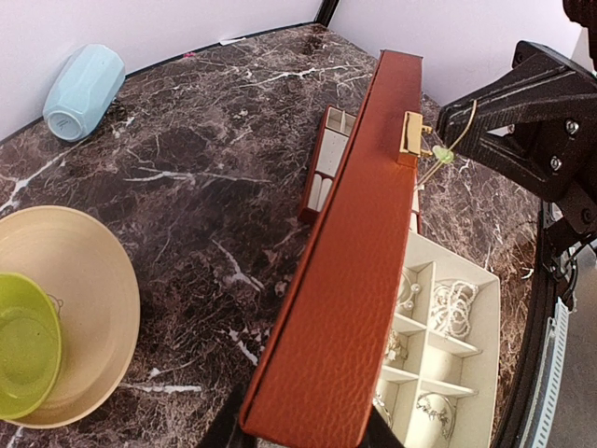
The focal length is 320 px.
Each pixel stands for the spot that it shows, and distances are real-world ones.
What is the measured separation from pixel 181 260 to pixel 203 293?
1.53 inches

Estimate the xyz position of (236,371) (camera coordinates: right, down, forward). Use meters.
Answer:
(-0.047, 0.126, 0.257)

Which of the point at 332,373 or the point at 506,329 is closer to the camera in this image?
the point at 332,373

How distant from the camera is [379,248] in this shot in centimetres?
9.1

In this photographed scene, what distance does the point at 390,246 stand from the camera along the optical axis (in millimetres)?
91

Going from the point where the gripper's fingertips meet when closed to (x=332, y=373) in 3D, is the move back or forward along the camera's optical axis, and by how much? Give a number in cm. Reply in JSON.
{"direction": "back", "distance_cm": 2.3}

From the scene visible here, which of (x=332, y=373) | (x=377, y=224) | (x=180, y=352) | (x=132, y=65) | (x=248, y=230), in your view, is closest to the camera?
(x=332, y=373)

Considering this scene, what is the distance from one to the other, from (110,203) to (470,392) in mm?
426

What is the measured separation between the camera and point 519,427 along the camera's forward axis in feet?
0.955

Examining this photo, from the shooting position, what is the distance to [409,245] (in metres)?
0.330

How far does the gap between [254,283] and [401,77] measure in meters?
0.223

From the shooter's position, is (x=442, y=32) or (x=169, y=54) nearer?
(x=169, y=54)

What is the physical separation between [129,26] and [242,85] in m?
0.203

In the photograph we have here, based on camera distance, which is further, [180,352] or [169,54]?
[169,54]

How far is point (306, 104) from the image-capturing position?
48.7 centimetres

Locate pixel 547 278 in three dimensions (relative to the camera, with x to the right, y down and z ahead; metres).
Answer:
(0.484, 0.100, 0.464)

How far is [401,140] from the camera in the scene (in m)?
0.123

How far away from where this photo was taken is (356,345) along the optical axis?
0.240 feet

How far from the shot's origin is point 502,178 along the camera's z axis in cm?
58.4

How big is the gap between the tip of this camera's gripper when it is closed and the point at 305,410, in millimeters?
32

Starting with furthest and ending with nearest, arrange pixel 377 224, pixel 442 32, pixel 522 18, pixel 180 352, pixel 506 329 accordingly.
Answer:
pixel 442 32
pixel 522 18
pixel 506 329
pixel 180 352
pixel 377 224

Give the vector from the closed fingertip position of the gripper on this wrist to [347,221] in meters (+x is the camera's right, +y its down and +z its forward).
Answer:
(0.015, -0.055, 0.005)

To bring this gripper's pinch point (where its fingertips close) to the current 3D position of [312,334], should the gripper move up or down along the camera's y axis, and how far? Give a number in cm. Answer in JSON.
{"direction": "up", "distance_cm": 2.7}

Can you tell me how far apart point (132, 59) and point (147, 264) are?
1.130 feet

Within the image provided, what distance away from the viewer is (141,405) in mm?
215

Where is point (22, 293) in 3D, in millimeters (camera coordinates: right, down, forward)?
(-215, 55, 190)

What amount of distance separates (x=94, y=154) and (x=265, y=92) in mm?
273
